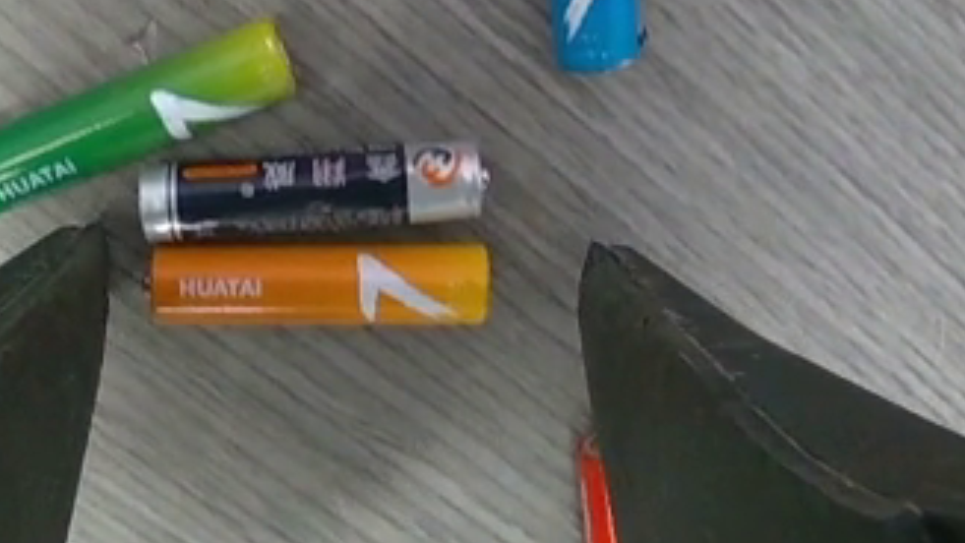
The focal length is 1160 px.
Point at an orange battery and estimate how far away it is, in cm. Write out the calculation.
Pixel: (196, 281)
Endpoints: (151, 284), (488, 284)
Span in the image = 488 - 151 = 337 px
Real span ≈ 4.2 cm
Depth = focal length · real span / span in the image = 1160 · 4.2 / 337 = 14.5 cm
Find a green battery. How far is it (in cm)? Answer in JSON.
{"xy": [234, 75], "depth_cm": 13.8}
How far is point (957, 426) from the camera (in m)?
0.162
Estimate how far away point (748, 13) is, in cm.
14.7
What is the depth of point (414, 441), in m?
0.159
